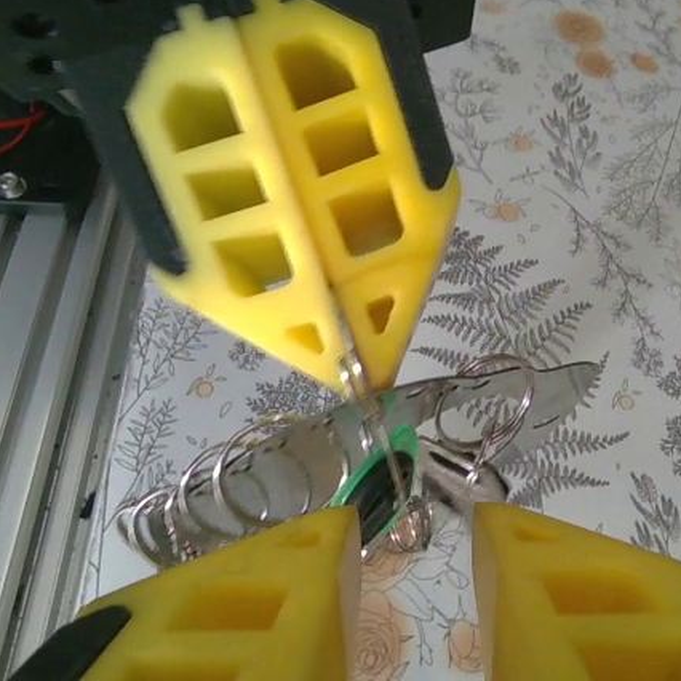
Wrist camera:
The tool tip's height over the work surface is 18 cm.
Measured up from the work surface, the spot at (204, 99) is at 21 cm.
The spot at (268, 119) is 21 cm above the work surface.
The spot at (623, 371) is 0 cm above the work surface.
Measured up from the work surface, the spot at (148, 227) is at 20 cm.
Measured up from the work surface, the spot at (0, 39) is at 20 cm.
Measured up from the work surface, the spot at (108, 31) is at 21 cm.
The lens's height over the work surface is 28 cm.
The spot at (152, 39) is 21 cm above the work surface.
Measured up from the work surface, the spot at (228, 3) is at 22 cm.
